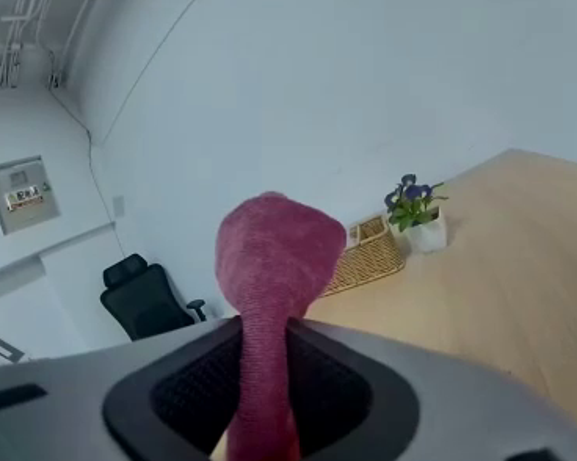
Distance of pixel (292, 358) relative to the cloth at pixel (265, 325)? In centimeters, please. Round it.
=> Straight line: 2 cm.
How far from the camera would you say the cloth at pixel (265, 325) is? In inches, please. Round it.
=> That's 4 in.
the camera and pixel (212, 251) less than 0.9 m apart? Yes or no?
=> No.
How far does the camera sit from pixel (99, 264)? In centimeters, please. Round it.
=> Somewhere near 161 cm.
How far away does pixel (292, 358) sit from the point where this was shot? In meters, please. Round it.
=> It's about 0.10 m away.
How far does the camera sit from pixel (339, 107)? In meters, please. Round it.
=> Somewhere near 0.87 m.
